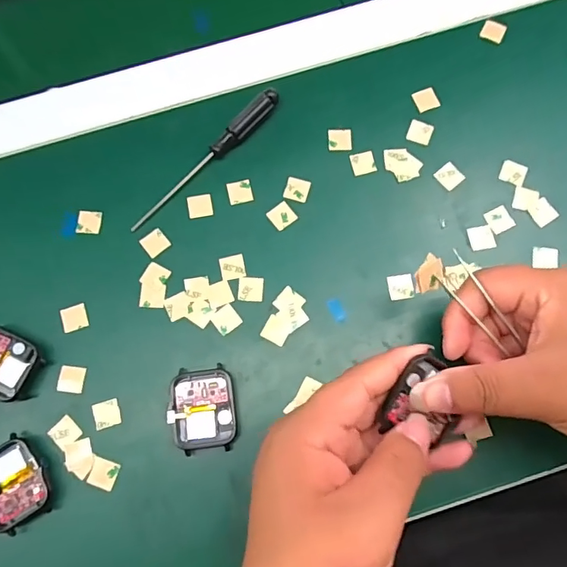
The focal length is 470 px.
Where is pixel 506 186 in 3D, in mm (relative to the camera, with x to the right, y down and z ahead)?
(148, -64, 312)

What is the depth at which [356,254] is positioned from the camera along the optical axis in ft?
0.998

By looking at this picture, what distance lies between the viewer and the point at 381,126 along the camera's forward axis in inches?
12.77

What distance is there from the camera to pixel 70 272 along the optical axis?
1.001 ft

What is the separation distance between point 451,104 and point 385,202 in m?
0.088

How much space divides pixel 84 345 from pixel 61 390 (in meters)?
0.030

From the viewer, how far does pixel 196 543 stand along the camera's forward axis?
26.9cm

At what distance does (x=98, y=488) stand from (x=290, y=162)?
0.771 ft

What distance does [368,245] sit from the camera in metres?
0.305

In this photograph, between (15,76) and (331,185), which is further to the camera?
(15,76)

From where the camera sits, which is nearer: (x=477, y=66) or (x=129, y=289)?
(x=129, y=289)

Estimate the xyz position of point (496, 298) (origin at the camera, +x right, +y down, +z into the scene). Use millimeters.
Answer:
(109, 7, 240)

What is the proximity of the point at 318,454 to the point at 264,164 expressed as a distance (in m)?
0.195

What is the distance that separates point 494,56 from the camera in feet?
1.105

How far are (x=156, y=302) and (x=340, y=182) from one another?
0.144 m

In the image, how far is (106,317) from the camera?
29.9 cm

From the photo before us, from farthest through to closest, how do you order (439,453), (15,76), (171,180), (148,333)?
(15,76), (171,180), (148,333), (439,453)

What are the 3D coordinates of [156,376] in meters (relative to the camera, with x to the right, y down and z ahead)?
(-0.078, 0.057, 0.288)

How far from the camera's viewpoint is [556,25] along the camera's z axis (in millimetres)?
340

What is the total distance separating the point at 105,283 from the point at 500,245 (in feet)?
0.837

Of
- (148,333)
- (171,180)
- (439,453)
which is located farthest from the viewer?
(171,180)

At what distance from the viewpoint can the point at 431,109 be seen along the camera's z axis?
1.075ft
